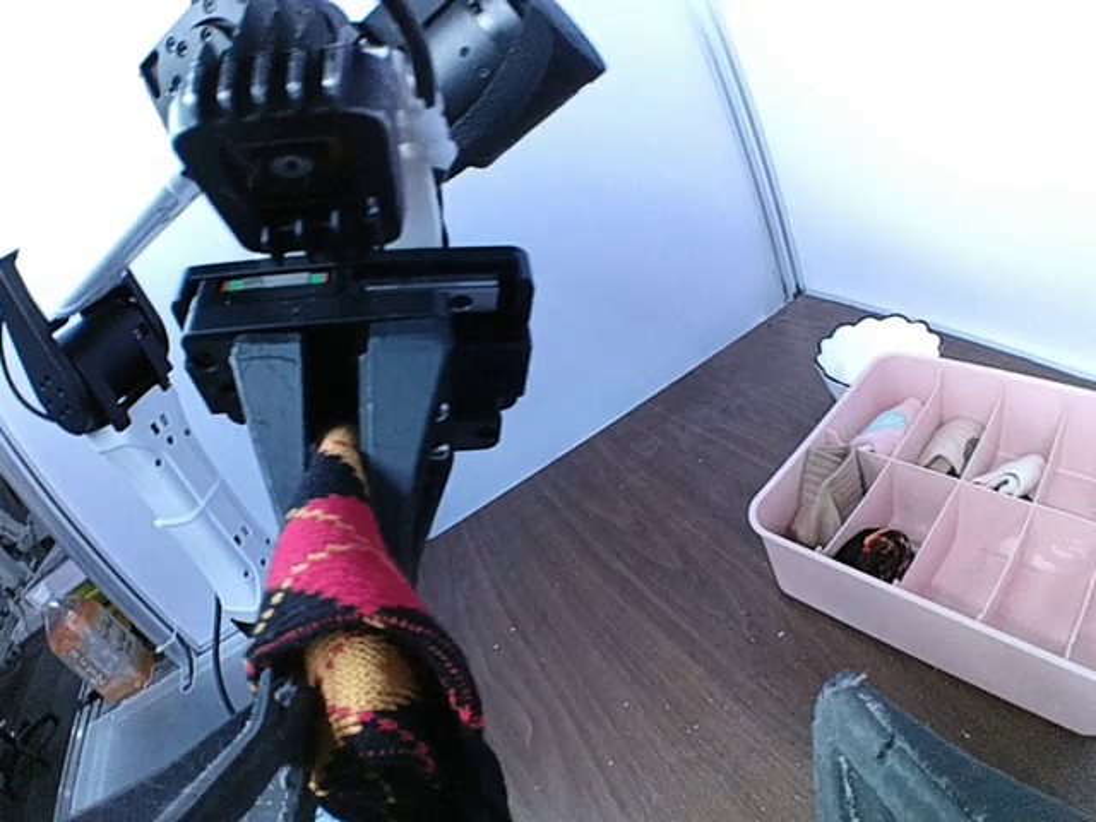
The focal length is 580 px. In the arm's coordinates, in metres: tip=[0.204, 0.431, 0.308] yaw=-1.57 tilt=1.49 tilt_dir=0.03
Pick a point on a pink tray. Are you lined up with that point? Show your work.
Pink tray: pixel (995, 603)
Going straight down, the gripper lands: below the picture
Offset right in the picture ≈ 0.200 m
Offset up in the picture ≈ 0.136 m
Picture right, in the arm's axes = (cos(yaw), sin(yaw)) = (cos(-1.57), sin(-1.57)) = (0.001, -1.000)
Picture up, in the arm's axes = (-sin(yaw), cos(yaw)) = (1.000, 0.001)
Move = offset right * picture right + offset up * picture up = 0.200 * (0.001, -1.000) + 0.136 * (1.000, 0.001) = (0.136, -0.200) m
Target = tip + move = (0.204, 0.431) + (0.136, -0.200) = (0.340, 0.231) m
Length of the move = sqrt(0.136^2 + (-0.200)^2) = 0.242 m
Lined up (within 0.02 m)? 0.242 >= 0.02, so no
